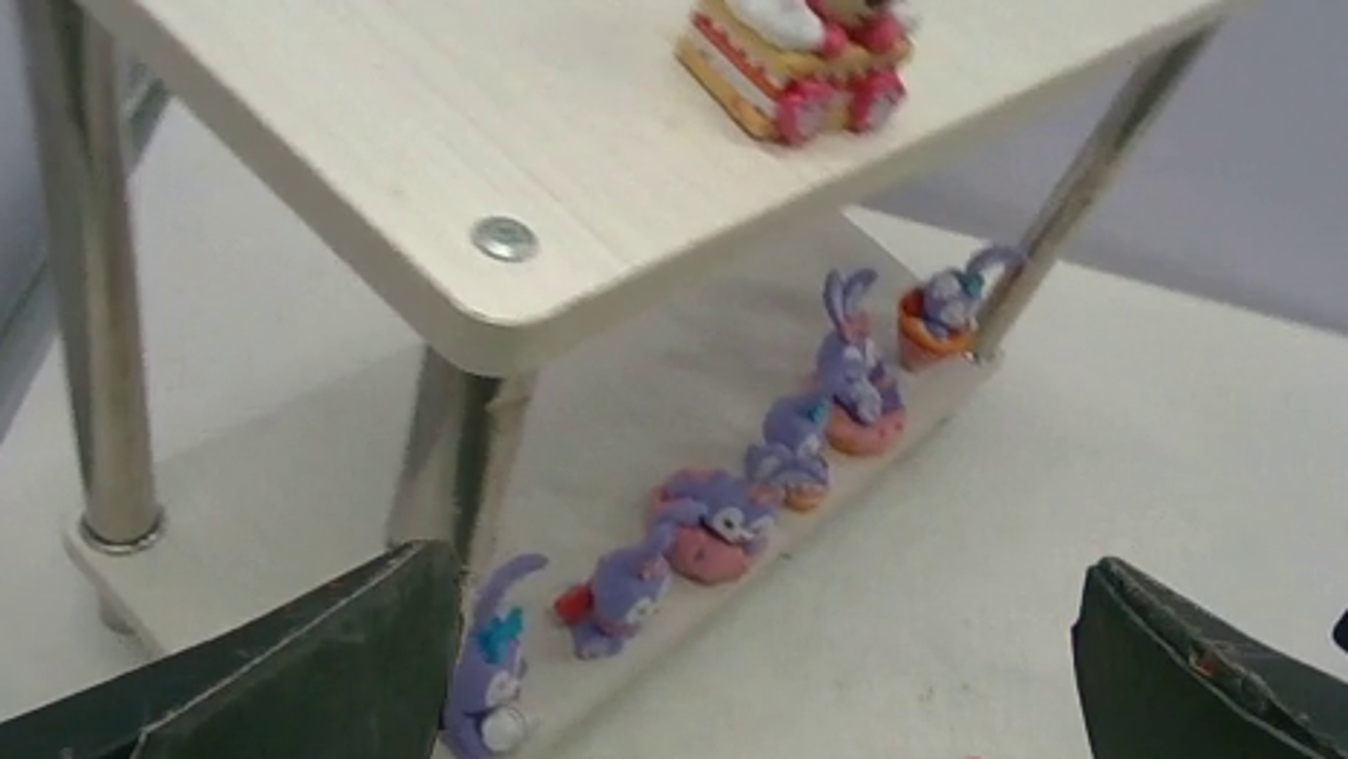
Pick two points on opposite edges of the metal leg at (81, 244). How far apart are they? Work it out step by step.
True size ~ 2.5 cm
Edges: (51, 248), (131, 238)
Size in the image = sqrt((131 - 51)**2 + (248 - 238)**2) = 81 px
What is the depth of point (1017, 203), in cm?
94.5
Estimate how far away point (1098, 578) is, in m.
0.142
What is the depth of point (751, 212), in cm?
26.0
